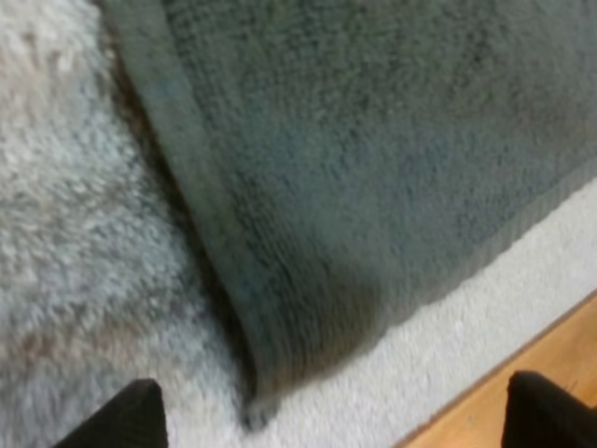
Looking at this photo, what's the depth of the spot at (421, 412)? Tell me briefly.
Roughly 0.221 m from the viewpoint.

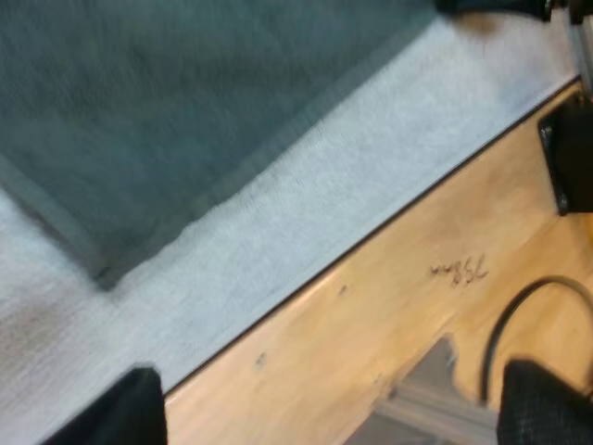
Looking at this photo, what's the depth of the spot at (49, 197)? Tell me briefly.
Roughly 0.240 m from the viewpoint.

